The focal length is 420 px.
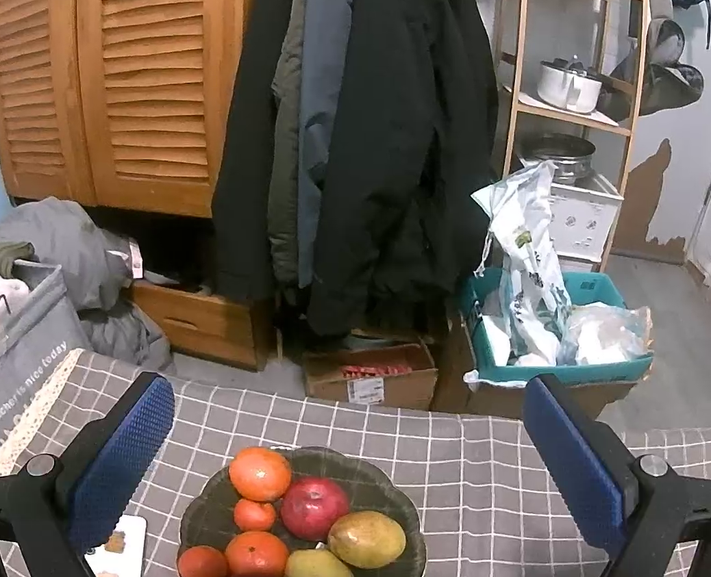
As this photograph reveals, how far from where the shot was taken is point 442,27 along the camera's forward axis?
0.564m

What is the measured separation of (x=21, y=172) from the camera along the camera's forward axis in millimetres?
812

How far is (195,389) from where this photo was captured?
520 mm

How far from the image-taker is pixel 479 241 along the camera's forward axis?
27.80 inches

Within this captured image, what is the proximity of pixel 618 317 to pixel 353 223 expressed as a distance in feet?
1.674

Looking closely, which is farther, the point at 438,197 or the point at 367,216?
the point at 438,197

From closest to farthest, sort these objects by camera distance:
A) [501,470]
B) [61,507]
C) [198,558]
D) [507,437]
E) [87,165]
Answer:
[61,507] < [198,558] < [501,470] < [507,437] < [87,165]

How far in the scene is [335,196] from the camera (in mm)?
612

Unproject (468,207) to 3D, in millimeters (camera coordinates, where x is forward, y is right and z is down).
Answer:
(677, 190, -133)

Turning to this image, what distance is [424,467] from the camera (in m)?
0.468

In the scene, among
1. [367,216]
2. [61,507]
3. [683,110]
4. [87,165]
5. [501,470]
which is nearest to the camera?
[61,507]

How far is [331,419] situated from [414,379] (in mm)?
396

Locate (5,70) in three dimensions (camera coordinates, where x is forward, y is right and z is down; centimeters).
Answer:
(64.3, -84.9, -50.6)

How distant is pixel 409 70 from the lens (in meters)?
0.561

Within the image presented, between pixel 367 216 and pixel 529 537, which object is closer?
pixel 529 537

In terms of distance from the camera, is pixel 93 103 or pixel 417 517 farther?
pixel 93 103

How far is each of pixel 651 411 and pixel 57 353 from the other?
140.6 centimetres

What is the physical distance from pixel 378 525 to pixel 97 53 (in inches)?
35.55

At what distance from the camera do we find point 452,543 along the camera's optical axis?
375 mm

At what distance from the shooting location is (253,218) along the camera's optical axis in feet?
2.262

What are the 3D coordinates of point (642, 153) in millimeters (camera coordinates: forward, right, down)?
(1423, 1238, -546)

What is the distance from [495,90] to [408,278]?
1.545 ft

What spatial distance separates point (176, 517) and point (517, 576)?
0.379 m
